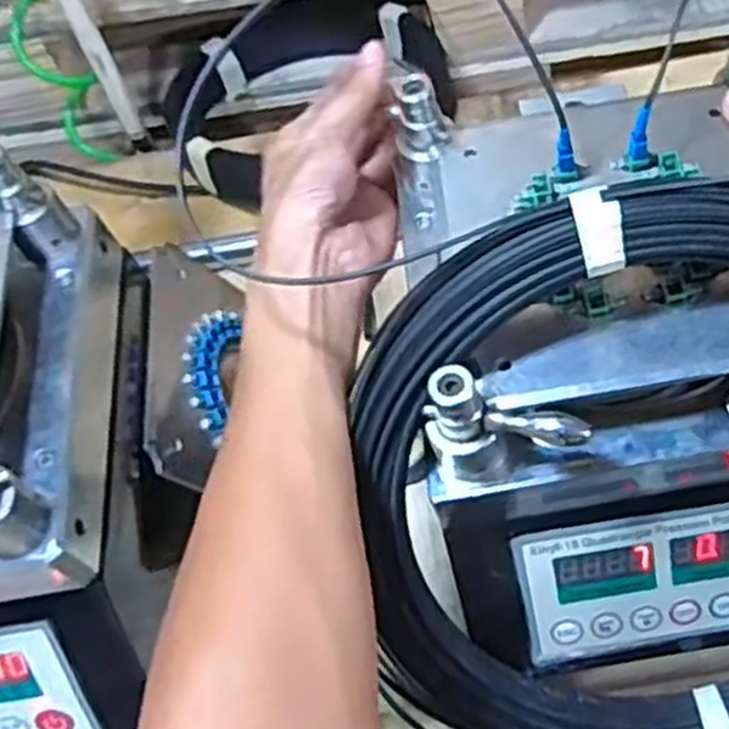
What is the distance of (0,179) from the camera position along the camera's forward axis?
51.9cm

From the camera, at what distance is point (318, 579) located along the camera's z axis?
34.8 cm

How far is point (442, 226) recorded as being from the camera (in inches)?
18.17

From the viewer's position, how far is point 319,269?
17.85 inches

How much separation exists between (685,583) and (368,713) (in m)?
0.222

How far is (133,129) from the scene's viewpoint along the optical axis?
3.032 feet

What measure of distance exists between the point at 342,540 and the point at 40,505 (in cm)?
16.6

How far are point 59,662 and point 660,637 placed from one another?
32.1cm

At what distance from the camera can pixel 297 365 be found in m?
0.416

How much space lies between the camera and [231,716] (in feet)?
1.006

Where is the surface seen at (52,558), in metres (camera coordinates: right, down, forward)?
(-0.143, 0.093, 0.468)

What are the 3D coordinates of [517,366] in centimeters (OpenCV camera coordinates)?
(7.1, 0.1, 40.9)

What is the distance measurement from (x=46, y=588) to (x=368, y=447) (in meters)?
0.181

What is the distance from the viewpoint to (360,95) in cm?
49.5

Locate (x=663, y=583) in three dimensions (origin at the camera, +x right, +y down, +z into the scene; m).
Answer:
(0.161, 0.119, 0.466)

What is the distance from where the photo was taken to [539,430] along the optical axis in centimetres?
39.2
